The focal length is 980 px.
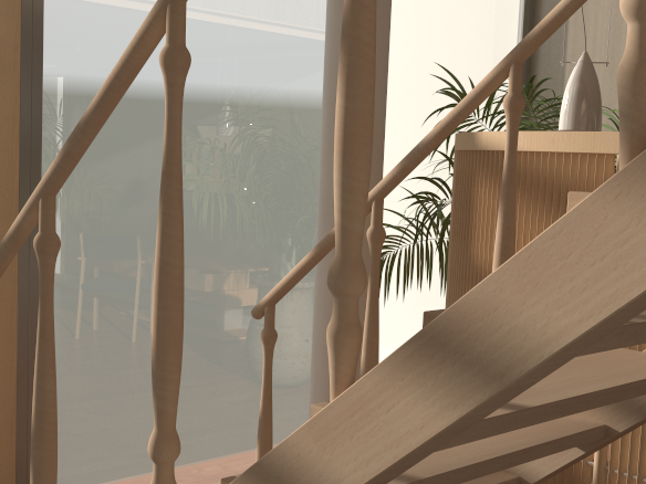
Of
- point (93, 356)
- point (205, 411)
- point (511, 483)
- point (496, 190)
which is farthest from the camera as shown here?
point (205, 411)

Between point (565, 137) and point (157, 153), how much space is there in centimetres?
265

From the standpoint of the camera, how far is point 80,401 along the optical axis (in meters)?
4.45

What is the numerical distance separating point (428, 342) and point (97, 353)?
3.51 meters

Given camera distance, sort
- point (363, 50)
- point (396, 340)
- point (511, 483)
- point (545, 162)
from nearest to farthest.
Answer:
point (363, 50)
point (511, 483)
point (545, 162)
point (396, 340)

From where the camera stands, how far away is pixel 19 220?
199 centimetres

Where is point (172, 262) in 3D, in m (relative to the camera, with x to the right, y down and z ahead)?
(-0.25, 0.03, 1.62)

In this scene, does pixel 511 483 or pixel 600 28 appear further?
pixel 600 28

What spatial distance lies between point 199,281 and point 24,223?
2.86 meters

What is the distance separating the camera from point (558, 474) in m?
2.36

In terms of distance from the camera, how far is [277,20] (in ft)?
16.4

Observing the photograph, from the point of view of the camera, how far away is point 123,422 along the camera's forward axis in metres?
4.61

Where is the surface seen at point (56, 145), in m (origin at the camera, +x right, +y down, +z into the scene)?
(-1.13, -0.41, 4.26)

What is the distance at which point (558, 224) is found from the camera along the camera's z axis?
1048 millimetres

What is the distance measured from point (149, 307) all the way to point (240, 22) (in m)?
1.46

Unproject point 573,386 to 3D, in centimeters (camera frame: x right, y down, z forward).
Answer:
(43, 25, 164)

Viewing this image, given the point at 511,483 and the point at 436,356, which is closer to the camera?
the point at 436,356

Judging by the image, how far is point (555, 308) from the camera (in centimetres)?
105

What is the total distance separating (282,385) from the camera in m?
5.27

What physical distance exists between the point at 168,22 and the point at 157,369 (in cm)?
57

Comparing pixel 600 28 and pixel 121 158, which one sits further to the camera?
pixel 600 28

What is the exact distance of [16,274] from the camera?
4172 millimetres

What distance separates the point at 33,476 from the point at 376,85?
62.8 inches
